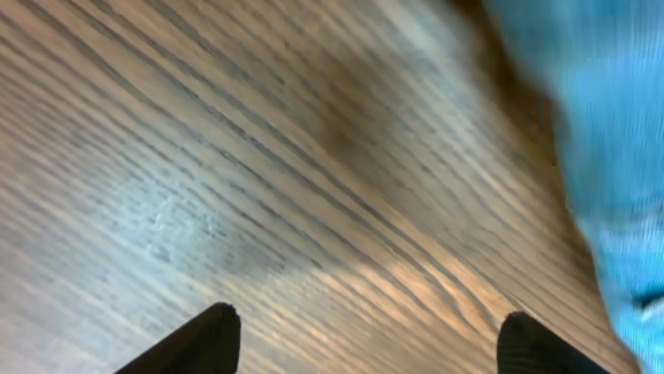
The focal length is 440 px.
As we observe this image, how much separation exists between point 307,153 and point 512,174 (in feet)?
0.215

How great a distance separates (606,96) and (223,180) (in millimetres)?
107

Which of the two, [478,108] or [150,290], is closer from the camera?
[478,108]

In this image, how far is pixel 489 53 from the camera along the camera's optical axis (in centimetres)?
12.1

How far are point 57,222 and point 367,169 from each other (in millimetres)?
99

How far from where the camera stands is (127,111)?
0.427 ft

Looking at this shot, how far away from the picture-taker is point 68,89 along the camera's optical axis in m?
0.128

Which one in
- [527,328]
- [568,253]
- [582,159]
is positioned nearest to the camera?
[527,328]

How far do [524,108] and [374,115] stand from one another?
1.79 inches

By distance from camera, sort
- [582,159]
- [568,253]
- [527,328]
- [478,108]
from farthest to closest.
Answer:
1. [568,253]
2. [478,108]
3. [582,159]
4. [527,328]

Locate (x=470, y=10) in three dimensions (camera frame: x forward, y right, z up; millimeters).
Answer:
(116, 38, 49)

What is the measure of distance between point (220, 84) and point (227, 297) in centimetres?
7.4

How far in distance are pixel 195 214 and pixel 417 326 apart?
8.8 cm

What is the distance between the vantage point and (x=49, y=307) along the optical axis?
0.159m

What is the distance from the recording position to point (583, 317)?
0.160m

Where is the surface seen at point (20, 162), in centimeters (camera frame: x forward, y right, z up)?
(13.7, -9.1, 0.7)

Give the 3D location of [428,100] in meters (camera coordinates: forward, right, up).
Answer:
(0.127, 0.029, 0.026)

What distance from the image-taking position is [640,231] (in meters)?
0.109

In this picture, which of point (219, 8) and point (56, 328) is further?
point (56, 328)

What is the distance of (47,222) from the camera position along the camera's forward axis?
0.477 ft

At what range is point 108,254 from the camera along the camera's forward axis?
150 millimetres

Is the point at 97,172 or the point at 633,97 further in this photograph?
the point at 97,172

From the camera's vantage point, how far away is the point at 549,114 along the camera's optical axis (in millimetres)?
128
